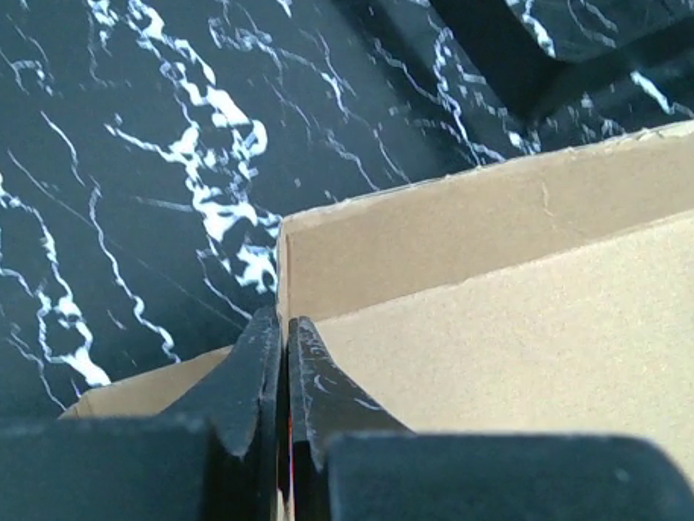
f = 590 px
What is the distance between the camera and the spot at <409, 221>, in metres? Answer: 0.160 metres
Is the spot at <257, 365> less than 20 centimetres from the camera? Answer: Yep
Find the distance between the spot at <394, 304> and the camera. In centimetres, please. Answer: 20.3 centimetres
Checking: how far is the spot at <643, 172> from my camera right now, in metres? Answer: 0.206 metres
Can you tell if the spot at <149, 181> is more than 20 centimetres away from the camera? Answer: Yep
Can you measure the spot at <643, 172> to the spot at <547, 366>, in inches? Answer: 2.9 inches
